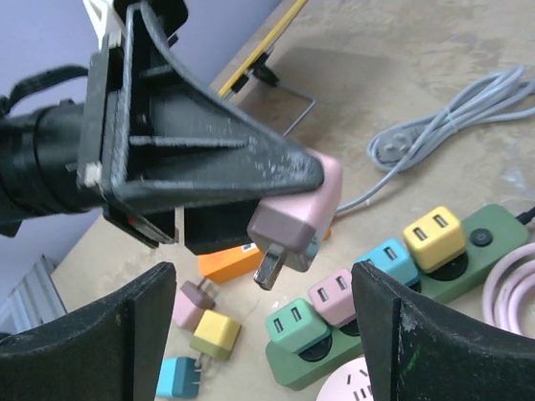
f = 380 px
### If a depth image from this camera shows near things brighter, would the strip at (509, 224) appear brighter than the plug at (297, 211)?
no

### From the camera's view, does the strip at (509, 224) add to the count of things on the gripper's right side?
yes

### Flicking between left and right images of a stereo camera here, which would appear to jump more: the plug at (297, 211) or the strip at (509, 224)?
the plug

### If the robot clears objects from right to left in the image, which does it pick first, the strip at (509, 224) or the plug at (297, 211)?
the strip

